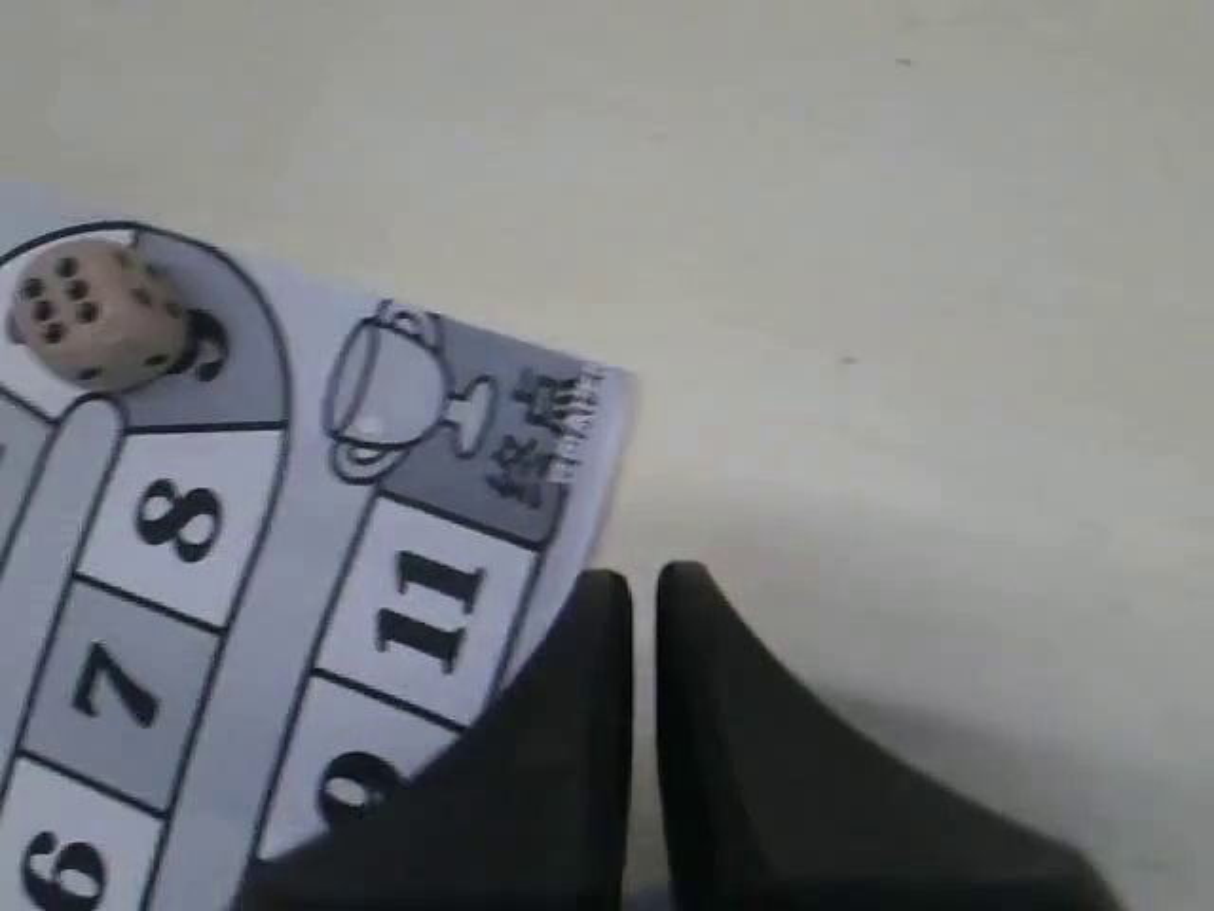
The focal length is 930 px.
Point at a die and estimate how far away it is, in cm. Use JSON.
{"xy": [99, 314], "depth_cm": 22.7}
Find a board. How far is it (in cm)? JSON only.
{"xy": [285, 558], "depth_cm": 23.6}
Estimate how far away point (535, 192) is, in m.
0.242
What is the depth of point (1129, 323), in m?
0.215
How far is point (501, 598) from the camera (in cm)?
22.6
